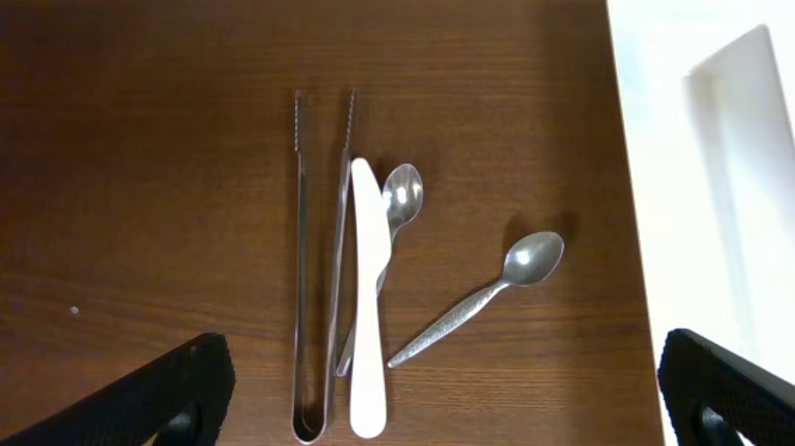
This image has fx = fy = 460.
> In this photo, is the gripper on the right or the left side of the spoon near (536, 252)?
left
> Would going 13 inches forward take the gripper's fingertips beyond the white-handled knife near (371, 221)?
Yes.
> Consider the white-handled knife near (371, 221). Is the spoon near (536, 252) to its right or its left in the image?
right
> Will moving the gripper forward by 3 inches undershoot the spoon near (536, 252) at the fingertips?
Yes.
